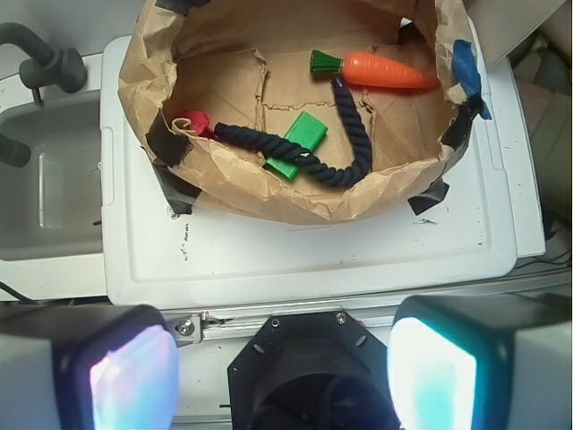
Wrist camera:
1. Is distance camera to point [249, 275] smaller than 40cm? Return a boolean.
True
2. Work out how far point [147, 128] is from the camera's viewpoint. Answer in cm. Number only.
18.5
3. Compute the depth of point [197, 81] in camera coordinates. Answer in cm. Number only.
30.8
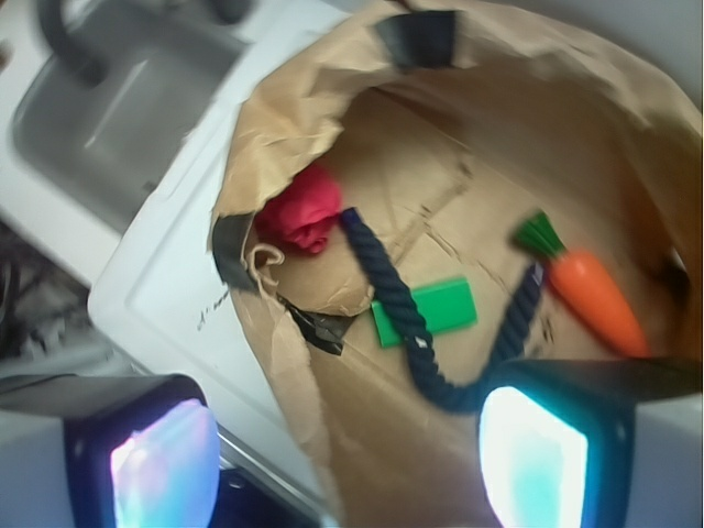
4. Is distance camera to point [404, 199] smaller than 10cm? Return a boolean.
False
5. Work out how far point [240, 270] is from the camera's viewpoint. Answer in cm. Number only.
12.5
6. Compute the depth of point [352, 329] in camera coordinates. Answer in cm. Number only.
24.2
